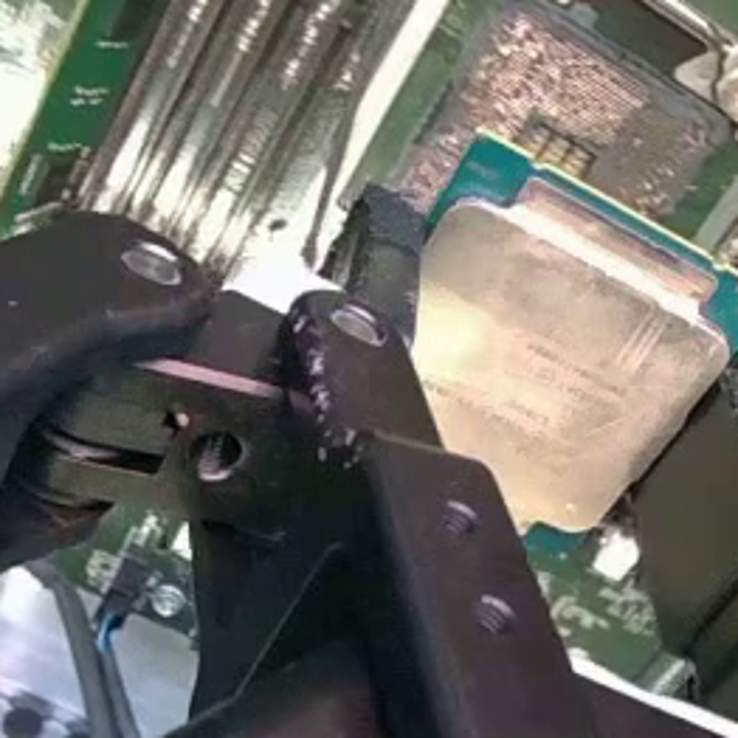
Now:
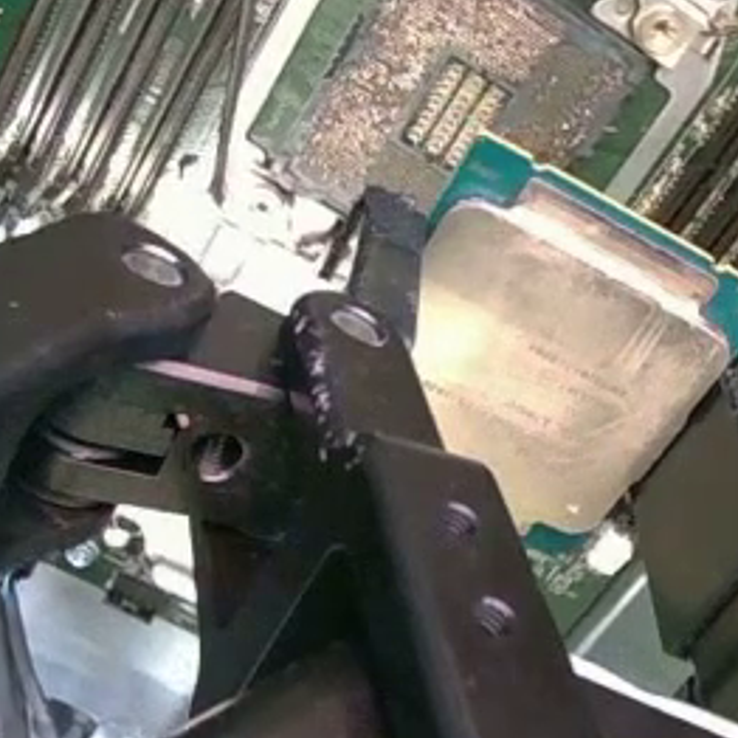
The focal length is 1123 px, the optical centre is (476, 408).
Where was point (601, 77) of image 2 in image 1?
[684, 138]
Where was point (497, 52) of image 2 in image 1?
[582, 116]
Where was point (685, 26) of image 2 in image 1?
out of view
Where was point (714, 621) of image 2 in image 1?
on the gripper
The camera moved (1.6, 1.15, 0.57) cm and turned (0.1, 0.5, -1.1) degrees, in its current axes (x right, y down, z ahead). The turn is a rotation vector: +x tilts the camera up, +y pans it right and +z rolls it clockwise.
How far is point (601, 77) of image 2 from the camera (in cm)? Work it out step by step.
Match in image 1: (684, 138)
Lens distortion: small
Corrected for the turn = (684, 138) rotated by (-0.1, -0.5, 1.1) degrees = (679, 144)
Disparity in x = 679 - 601 = 78 px
Pixels from centre = 679 - 476 = 203 px
Depth = (focal length * move right - pixels from centre * move ahead) / disparity = (1123 * 1.6 - 203 * 0.57) / 78 = (1796.8 - 115.71) / 78 = 1681.09 / 78 = 21.6 cm
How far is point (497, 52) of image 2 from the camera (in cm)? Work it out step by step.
Match in image 1: (582, 116)
Lens distortion: small
Corrected for the turn = (582, 116) rotated by (-0.1, -0.5, 1.1) degrees = (578, 120)
Disparity in x = 578 - 497 = 81 px
Pixels from centre = 578 - 476 = 102 px
Depth = (focal length * move right - pixels from centre * move ahead) / disparity = (1123 * 1.6 - 102 * 0.57) / 81 = (1796.8 - 58.14) / 81 = 1738.66 / 81 = 21.5 cm
